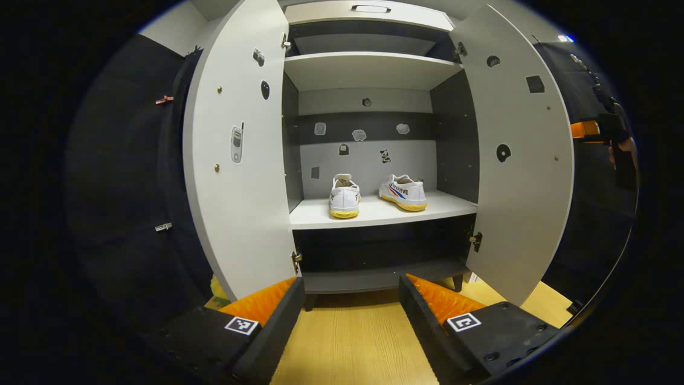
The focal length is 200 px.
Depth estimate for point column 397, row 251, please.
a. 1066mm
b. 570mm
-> b
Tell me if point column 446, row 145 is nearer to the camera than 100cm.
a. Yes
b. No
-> a
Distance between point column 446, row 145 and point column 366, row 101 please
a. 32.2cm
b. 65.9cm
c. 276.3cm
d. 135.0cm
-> a
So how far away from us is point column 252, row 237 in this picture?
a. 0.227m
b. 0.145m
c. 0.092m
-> a
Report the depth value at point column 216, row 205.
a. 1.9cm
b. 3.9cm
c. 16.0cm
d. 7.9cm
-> c
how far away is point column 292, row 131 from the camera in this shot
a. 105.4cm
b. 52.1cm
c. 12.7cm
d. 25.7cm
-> b
